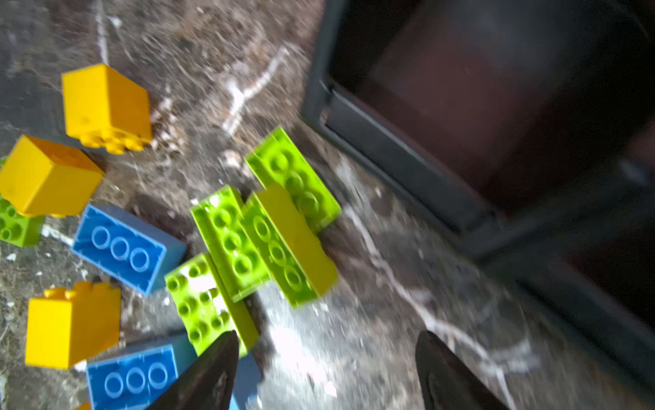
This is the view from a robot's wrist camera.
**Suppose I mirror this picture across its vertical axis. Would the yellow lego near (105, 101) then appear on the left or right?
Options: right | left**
right

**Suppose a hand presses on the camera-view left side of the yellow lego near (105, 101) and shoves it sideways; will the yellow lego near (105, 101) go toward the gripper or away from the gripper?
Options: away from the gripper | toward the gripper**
toward the gripper

